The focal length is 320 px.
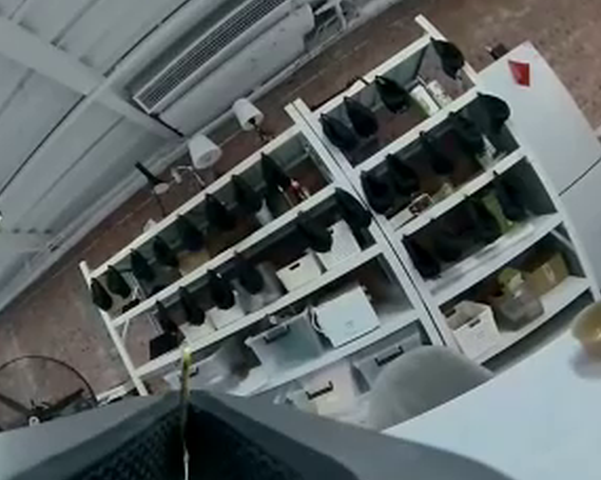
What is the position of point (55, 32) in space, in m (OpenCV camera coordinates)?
(-1.456, -1.412, 1.453)

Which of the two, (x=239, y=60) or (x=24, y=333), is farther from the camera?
(x=24, y=333)

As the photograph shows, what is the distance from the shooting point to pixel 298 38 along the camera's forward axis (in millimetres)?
2633

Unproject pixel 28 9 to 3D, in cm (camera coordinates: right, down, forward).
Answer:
(-145.5, -143.3, 118.7)

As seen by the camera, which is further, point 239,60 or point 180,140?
point 180,140

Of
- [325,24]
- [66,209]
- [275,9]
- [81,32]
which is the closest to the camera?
[81,32]

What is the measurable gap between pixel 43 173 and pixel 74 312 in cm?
196.1

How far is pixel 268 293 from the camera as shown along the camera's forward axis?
7.273ft

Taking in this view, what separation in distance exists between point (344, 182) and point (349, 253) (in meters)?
0.466

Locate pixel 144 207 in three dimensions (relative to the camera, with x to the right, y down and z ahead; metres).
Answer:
(-1.696, -0.381, 3.238)

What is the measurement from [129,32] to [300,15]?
1355mm

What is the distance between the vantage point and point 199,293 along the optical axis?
2479mm

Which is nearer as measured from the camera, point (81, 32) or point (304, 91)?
point (81, 32)

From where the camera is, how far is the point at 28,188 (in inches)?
98.09

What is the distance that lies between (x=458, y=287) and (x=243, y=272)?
55.03 inches

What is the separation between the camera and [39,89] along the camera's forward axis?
1.701 meters

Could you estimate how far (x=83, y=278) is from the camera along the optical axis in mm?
3369

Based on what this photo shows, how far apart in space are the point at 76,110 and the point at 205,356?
7.560 feet

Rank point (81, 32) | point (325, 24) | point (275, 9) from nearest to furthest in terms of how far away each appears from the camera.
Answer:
point (81, 32), point (275, 9), point (325, 24)

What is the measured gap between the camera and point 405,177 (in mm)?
2101

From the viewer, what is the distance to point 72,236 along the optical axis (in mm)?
3278

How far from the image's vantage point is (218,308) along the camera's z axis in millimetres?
2311

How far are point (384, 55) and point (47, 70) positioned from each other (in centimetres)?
284.7
